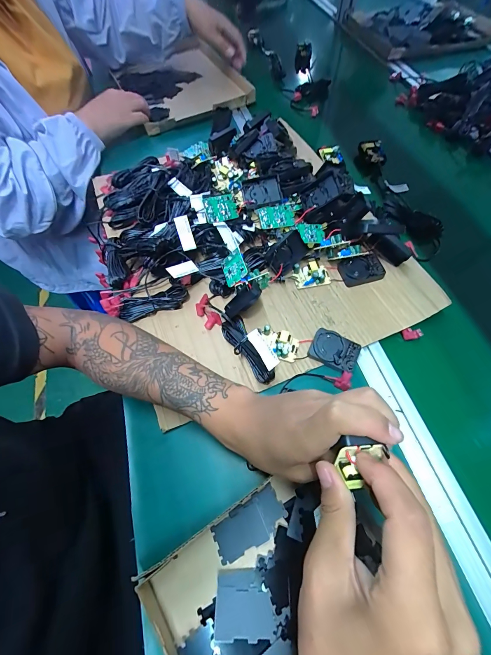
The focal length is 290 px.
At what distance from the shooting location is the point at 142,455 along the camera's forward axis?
0.332m

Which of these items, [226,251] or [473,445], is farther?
[473,445]

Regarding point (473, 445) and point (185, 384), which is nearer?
point (185, 384)

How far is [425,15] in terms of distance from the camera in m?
0.834

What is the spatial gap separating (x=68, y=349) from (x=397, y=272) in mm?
442

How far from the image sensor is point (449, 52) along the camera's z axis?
0.810 metres

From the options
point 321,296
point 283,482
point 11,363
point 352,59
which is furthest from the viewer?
point 352,59

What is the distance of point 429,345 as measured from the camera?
1.011 m

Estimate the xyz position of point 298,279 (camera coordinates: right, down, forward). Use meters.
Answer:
(0.079, -0.070, 0.430)

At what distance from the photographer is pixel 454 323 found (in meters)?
0.985

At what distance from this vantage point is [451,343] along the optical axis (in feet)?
3.286

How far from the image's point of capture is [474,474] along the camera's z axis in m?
0.878

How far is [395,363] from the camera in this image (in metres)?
1.091

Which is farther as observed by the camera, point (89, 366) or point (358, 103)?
point (358, 103)

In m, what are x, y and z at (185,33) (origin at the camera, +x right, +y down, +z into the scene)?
(-0.157, -0.773, 0.763)

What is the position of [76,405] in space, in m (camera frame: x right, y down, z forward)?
(-0.345, 0.159, 0.594)

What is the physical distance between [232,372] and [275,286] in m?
0.145

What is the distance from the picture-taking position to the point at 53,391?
1204 millimetres

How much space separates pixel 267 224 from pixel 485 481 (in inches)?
39.44

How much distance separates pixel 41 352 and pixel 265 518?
27.6 cm

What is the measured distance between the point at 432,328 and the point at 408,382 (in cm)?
22.0

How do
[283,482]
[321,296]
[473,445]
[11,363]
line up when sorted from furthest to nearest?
[473,445]
[321,296]
[283,482]
[11,363]

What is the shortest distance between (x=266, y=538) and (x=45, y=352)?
284mm
